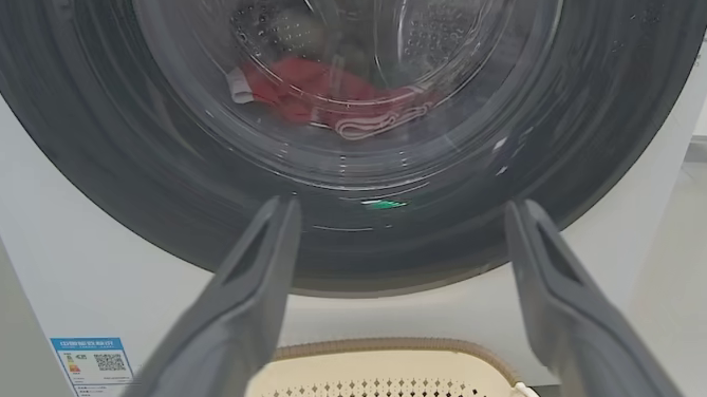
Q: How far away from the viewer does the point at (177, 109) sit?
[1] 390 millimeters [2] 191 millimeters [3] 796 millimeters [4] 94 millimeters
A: [1] 390 millimeters
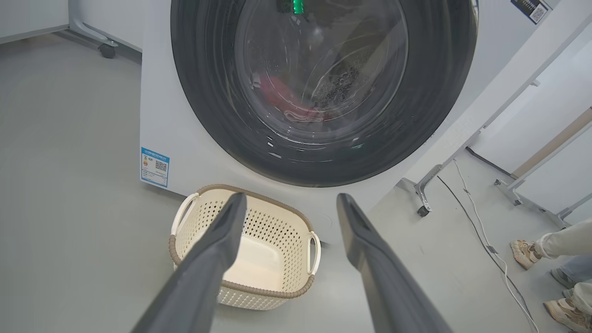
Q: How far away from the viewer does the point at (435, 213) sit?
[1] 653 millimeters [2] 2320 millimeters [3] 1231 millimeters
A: [3] 1231 millimeters
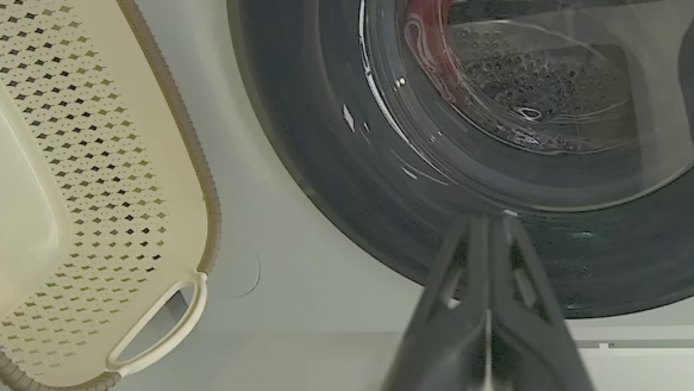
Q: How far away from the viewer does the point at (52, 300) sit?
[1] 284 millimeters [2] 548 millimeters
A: [2] 548 millimeters
